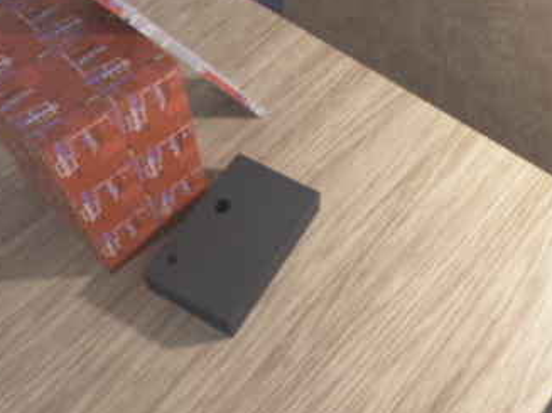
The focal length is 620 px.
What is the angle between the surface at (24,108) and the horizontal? Roughly 0°
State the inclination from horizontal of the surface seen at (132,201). Roughly 90°
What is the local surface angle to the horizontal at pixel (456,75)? Roughly 90°
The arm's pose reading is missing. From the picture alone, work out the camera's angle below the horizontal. Roughly 58°
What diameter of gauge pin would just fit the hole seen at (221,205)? Roughly 15 millimeters
